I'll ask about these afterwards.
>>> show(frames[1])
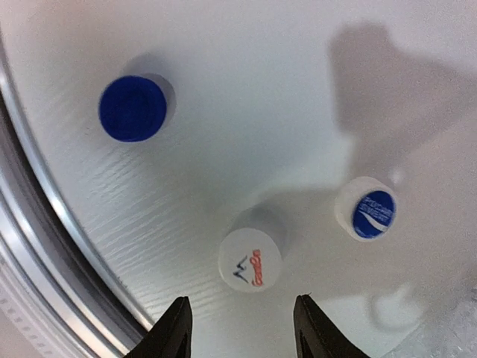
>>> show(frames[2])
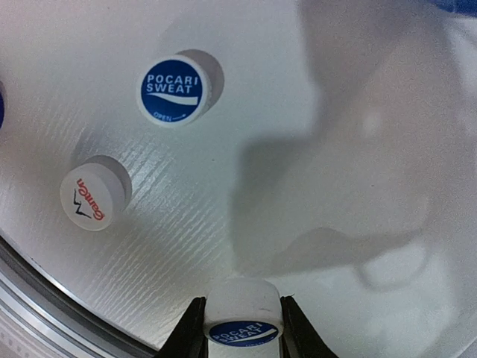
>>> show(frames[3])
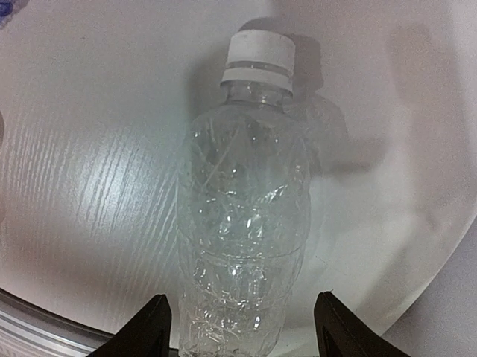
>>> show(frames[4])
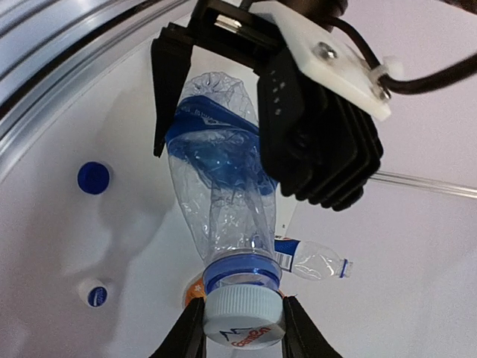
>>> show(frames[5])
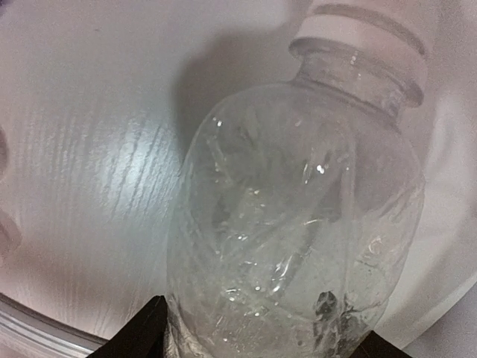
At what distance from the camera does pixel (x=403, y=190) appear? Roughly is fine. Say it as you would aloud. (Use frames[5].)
Twelve centimetres.
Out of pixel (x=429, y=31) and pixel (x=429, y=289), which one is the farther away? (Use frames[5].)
Pixel (x=429, y=289).
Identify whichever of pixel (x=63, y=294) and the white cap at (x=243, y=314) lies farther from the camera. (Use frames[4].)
Pixel (x=63, y=294).
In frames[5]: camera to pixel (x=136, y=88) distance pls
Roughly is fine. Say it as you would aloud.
Nine centimetres.
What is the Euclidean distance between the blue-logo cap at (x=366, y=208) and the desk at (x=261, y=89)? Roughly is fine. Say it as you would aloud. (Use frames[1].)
Seven centimetres.
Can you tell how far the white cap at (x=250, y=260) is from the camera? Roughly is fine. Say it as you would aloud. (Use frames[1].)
Twelve centimetres.
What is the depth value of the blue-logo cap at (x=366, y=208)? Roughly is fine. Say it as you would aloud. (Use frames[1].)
Eleven centimetres.
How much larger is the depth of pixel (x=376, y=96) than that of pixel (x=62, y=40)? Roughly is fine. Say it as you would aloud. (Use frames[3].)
Five centimetres.
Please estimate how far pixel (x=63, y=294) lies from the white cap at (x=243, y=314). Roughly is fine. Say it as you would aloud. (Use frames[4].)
Twenty-two centimetres.
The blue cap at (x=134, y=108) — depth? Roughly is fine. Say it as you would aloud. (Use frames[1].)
Ten centimetres.
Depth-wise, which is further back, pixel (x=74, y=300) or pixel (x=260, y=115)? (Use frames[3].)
Pixel (x=74, y=300).
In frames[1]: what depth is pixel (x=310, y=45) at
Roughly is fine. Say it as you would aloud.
Ten centimetres.
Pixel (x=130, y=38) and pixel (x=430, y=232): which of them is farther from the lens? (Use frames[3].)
Pixel (x=430, y=232).
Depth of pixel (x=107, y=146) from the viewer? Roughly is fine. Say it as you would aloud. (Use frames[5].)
Nine centimetres.
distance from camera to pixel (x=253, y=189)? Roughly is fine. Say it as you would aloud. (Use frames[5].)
Ten centimetres.
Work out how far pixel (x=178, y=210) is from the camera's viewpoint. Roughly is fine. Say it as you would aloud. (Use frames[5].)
Eleven centimetres.
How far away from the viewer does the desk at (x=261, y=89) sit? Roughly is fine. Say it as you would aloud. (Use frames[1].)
Eleven centimetres.
